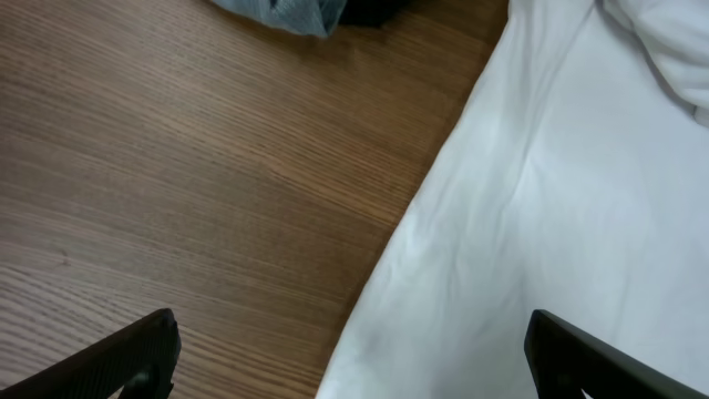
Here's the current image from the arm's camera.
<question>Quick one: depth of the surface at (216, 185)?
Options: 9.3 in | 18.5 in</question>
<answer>9.3 in</answer>
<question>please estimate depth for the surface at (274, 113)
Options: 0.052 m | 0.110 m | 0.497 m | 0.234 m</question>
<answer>0.234 m</answer>
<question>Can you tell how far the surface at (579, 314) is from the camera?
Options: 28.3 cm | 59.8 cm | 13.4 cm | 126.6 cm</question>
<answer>28.3 cm</answer>
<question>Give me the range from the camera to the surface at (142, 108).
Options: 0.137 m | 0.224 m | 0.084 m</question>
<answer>0.224 m</answer>
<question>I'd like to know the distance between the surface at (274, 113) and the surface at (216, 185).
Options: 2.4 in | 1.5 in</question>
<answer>2.4 in</answer>
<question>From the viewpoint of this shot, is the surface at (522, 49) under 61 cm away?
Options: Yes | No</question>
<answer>Yes</answer>
